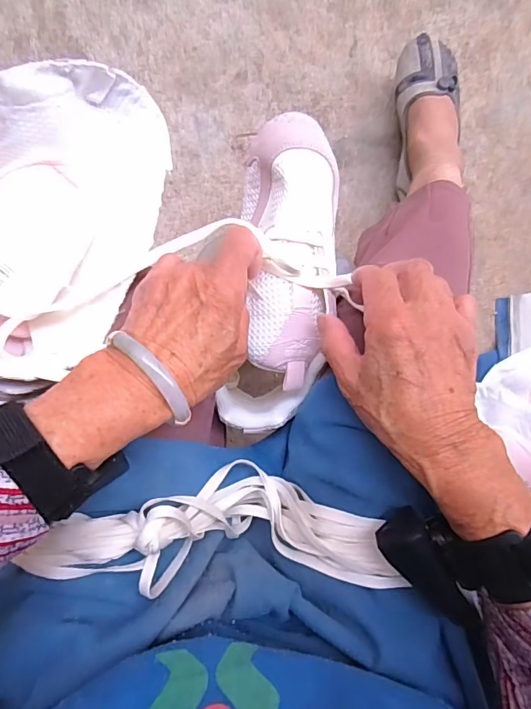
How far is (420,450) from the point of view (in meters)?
0.247

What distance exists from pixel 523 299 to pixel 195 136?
0.559m

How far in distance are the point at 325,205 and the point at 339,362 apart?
4.93 inches

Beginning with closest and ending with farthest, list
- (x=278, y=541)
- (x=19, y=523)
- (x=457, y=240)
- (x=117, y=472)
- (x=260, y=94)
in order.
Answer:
1. (x=19, y=523)
2. (x=117, y=472)
3. (x=278, y=541)
4. (x=457, y=240)
5. (x=260, y=94)

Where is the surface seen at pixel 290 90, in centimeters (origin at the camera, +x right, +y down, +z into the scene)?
(3.8, -40.0, 67.6)

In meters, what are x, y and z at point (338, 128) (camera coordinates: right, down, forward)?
(0.113, -0.348, 0.687)

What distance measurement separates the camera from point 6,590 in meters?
0.297

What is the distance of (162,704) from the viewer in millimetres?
226

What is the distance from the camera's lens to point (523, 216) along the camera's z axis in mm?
696

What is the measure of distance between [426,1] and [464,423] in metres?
0.737

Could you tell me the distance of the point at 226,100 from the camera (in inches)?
26.39

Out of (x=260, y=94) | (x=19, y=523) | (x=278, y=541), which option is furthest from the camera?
(x=260, y=94)

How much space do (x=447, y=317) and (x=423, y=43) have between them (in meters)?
0.537

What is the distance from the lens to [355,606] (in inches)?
11.87

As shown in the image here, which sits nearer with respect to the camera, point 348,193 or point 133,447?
point 133,447

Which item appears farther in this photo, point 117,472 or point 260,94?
point 260,94

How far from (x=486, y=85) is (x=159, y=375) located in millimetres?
743

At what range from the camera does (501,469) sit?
0.804 feet

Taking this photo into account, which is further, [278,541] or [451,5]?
[451,5]

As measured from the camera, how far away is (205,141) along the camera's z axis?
2.204ft

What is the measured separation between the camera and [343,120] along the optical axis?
0.686 m

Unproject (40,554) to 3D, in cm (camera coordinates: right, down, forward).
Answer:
(-14.8, 13.1, 29.3)

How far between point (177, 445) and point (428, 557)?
177mm
